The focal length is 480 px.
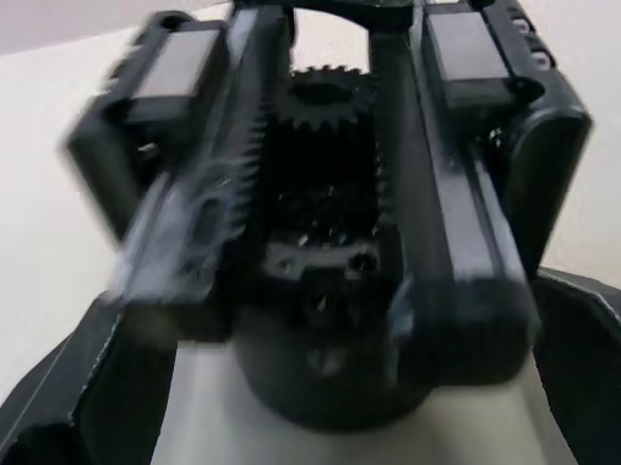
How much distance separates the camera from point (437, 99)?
64 mm

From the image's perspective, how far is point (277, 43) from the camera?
2.98 inches

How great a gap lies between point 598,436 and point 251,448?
0.06m

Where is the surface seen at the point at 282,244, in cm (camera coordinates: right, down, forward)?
(-0.4, 0.1, 6.2)

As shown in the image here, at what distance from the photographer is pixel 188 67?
6.7 centimetres

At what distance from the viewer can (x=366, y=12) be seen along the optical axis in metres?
0.07

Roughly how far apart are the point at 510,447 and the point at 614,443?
0.03m

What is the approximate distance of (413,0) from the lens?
0.07 m

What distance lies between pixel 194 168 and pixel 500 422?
7.6cm

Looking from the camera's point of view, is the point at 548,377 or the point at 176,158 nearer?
the point at 176,158

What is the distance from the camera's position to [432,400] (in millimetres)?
98

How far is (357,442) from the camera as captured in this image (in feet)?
0.31

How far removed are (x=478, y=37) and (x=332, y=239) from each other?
0.04 meters

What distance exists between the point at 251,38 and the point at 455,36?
31 mm

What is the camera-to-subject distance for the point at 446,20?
0.237 feet

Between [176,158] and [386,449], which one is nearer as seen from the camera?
[176,158]

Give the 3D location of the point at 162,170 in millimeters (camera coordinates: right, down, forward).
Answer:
(-19, -8, 62)

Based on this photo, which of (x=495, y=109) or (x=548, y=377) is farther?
(x=548, y=377)

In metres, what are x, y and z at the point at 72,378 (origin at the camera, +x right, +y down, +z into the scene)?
(-0.031, 0.019, 0.063)

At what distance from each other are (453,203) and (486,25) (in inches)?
1.34

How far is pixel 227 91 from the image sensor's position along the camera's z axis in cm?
7.0
